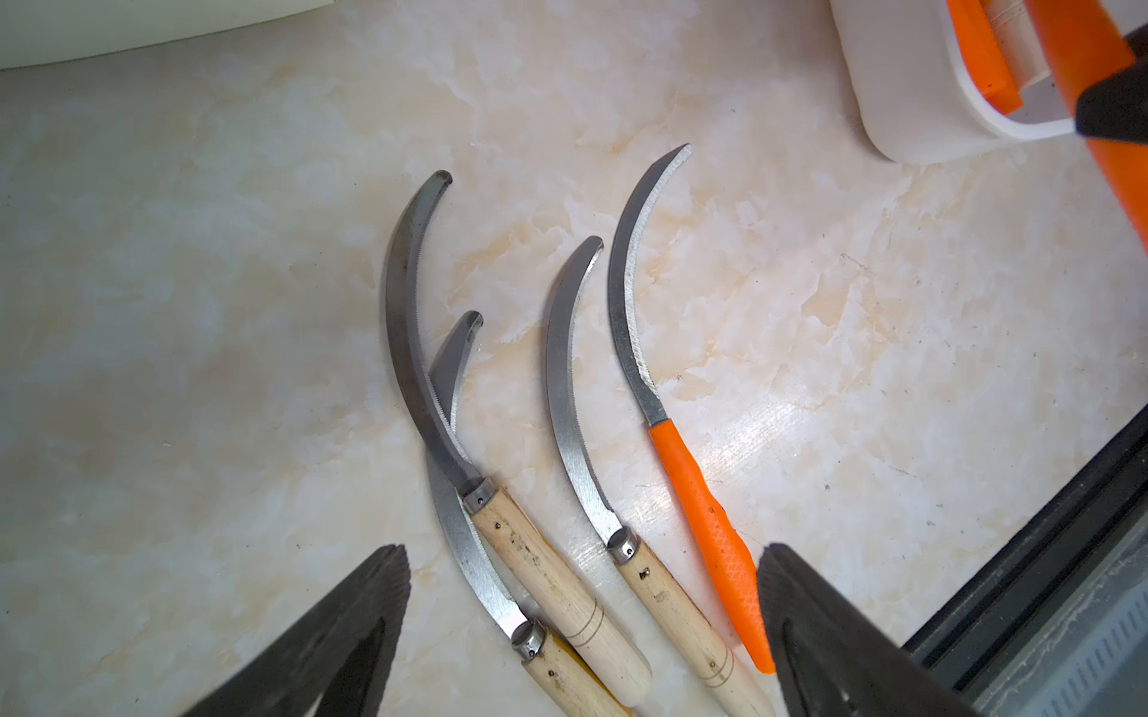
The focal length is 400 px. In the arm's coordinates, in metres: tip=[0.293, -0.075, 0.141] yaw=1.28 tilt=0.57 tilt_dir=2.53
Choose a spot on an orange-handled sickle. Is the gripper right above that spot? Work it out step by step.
Orange-handled sickle: at (727, 556)
Going straight down, the gripper lands at: (533, 458)
Gap right in the picture ≈ 0.109 m
Gap up in the picture ≈ -0.055 m
Picture right, in the arm's axes = (cos(yaw), sin(yaw)) = (cos(1.28), sin(1.28)) = (0.287, 0.958)
Picture up, in the arm's axes = (-sin(yaw), cos(yaw)) = (-0.958, 0.287)
Move = gap right × picture right + gap up × picture up = 0.109 × (0.287, 0.958) + (-0.055) × (-0.958, 0.287) = (0.084, 0.089) m
New position = tip + move = (0.293, -0.075) + (0.084, 0.089) = (0.377, 0.014) m
Distance to move = √(0.084² + 0.089²) = 0.122 m
Lined up (within 0.02 m)? 0.122 ≥ 0.02, so no
